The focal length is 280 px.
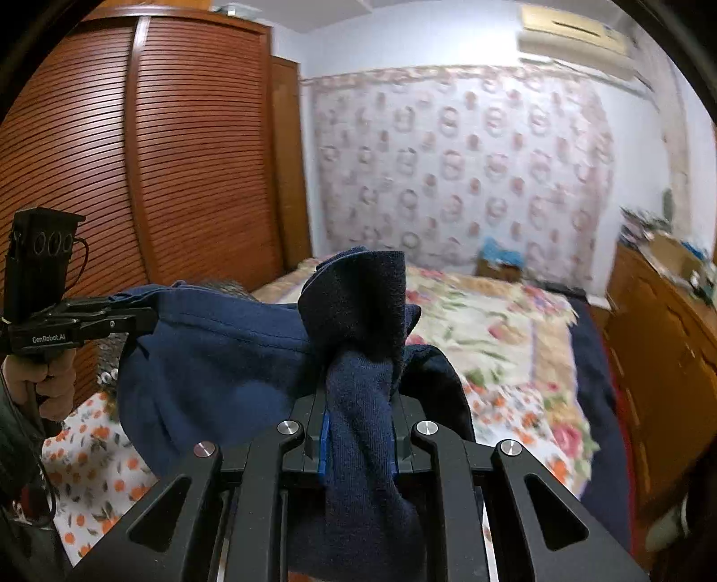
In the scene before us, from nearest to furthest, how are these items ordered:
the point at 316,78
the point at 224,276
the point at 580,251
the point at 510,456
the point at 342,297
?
the point at 510,456 < the point at 342,297 < the point at 224,276 < the point at 580,251 < the point at 316,78

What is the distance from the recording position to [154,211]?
74.7 centimetres

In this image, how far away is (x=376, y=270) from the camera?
0.09m

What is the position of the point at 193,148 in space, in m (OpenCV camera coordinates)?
(-0.628, -0.602, 0.803)

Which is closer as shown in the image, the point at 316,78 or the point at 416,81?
the point at 416,81

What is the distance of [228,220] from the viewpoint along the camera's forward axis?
41.99 inches

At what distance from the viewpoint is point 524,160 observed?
1.36 metres

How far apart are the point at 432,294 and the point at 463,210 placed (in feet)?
3.08

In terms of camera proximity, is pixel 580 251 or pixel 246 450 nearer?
pixel 246 450

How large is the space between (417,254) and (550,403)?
158.6 cm

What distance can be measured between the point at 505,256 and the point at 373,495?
1.85 m

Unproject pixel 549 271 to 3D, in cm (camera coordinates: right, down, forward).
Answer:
(130.2, -23.0, 155.2)

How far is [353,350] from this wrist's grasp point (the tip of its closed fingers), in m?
0.04

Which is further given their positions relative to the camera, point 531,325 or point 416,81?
point 416,81

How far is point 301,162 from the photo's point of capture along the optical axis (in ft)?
6.46

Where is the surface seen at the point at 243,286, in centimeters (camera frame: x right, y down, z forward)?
(-52.8, -8.9, 121.9)

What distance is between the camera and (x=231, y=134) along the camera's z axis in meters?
0.93

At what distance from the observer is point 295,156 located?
1.91 meters

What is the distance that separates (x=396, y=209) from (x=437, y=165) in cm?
45.1

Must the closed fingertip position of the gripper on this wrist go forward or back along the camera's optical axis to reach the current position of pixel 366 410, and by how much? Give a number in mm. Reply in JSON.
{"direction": "back", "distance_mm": 50}

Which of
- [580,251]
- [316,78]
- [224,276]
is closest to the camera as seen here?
[224,276]

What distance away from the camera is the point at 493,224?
1660 millimetres

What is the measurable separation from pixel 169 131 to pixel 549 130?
200.9 cm

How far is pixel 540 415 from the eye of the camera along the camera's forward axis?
0.52m

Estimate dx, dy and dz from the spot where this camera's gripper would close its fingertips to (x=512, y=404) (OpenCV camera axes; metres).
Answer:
(0.370, 0.200, 0.430)

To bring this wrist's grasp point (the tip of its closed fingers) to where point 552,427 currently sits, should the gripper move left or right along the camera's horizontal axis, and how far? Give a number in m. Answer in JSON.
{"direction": "right", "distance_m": 0.462}

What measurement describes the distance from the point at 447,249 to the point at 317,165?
1233mm
